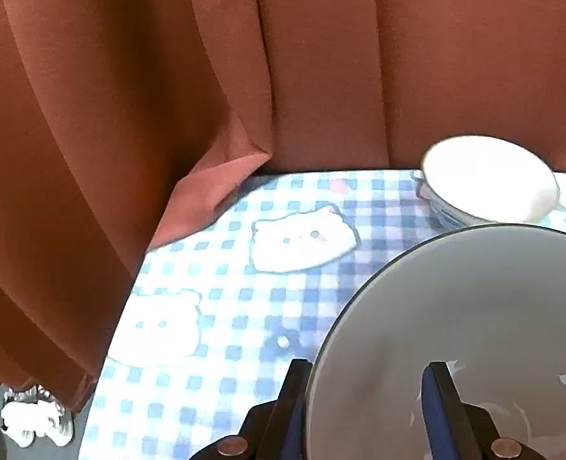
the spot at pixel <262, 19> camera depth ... 29.6 centimeters
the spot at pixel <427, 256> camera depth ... 10.9 centimeters
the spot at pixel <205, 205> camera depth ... 39.3 centimeters
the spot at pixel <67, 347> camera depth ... 65.6 centimeters
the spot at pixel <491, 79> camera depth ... 32.3 centimeters
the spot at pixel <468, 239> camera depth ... 10.8 centimeters
